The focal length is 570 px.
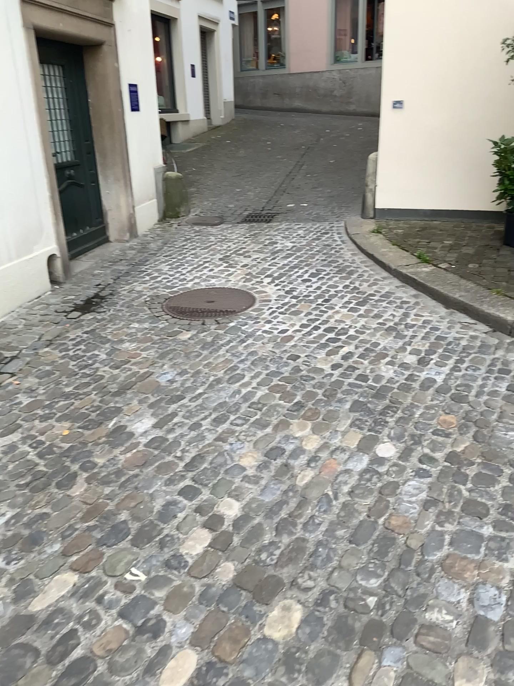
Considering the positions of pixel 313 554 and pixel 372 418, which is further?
pixel 372 418

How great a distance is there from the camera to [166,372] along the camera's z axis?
3.28m

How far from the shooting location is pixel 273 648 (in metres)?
1.62

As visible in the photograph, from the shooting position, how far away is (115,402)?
9.81 ft

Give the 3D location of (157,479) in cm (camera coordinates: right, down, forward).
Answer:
(-41, 60, 237)

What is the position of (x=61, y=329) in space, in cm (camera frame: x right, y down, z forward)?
(-136, -4, 399)

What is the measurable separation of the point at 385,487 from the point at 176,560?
86 cm

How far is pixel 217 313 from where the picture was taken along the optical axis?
4.11 meters

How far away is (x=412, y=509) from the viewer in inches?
84.1

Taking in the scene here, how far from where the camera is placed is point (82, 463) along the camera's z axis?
8.19 ft

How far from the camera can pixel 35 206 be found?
446 cm

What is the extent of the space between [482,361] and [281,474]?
155 centimetres

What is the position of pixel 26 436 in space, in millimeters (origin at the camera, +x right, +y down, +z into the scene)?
(-1096, 484, 2725)

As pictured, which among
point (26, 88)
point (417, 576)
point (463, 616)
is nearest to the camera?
point (463, 616)

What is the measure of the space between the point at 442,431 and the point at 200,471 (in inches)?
43.8

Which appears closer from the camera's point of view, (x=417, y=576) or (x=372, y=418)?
(x=417, y=576)

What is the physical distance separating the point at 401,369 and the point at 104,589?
1.97 m

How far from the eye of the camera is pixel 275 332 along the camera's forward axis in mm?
3742

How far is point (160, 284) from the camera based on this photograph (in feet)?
15.6

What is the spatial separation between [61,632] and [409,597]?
106 cm

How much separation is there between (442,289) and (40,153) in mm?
3316

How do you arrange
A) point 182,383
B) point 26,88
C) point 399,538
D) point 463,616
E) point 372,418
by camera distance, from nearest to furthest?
point 463,616 → point 399,538 → point 372,418 → point 182,383 → point 26,88

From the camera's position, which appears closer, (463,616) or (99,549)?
(463,616)
